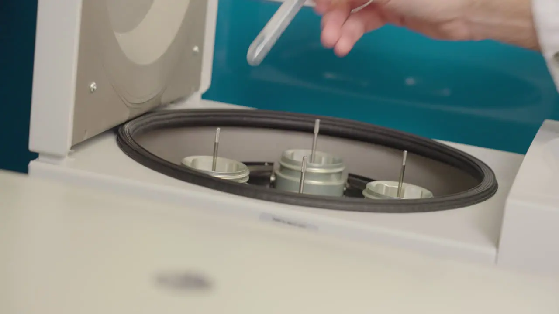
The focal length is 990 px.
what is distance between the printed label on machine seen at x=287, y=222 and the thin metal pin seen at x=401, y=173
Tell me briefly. That's roughly 237mm.
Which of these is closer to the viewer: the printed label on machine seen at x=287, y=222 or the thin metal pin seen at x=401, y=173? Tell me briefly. The nearer one is the printed label on machine.
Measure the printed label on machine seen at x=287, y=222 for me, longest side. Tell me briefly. That's around 49mm.
